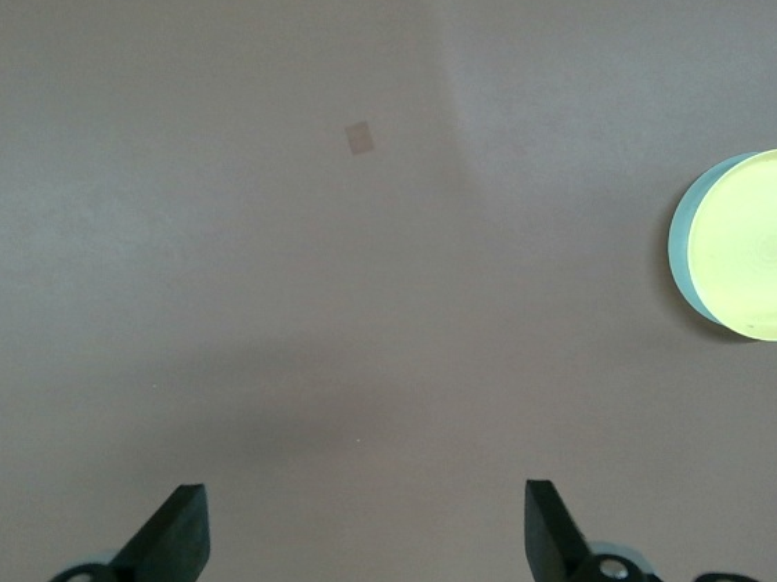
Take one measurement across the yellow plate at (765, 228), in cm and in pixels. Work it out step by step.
Actual size ≈ 18.5 cm
Edges: (763, 152), (763, 339)
Size in pixels = 339 - 152 = 187 px
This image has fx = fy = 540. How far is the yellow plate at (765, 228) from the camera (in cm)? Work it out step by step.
Depth = focal length · actual size / size in pixels = 540 · 18.5 / 187 = 53.4 cm
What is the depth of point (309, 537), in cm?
59.7
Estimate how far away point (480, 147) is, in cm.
54.0
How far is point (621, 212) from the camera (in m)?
0.545
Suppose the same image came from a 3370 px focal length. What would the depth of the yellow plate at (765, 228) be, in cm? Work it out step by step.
Depth = focal length · actual size / size in pixels = 3370 · 18.5 / 187 = 333.4 cm
